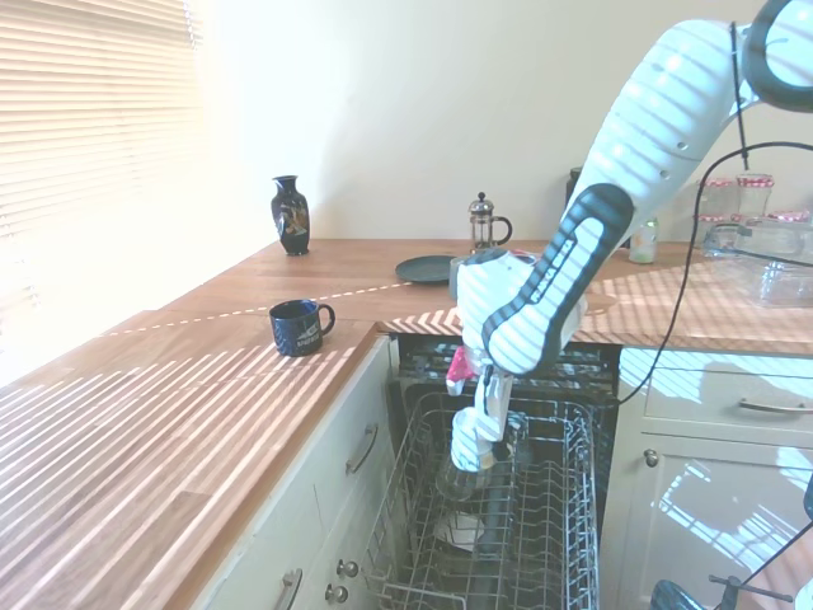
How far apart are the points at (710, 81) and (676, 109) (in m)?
0.035
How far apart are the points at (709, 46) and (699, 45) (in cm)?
0.9
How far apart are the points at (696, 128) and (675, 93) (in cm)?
4.2
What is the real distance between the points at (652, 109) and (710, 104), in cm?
5.1
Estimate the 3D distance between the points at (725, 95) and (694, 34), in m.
0.065
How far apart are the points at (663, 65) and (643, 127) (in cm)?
5.8
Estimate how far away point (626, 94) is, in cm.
51.9
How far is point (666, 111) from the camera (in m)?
0.491
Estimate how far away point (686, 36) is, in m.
0.478
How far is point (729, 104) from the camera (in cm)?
48.4
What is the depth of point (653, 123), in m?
0.499
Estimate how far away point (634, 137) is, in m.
0.513
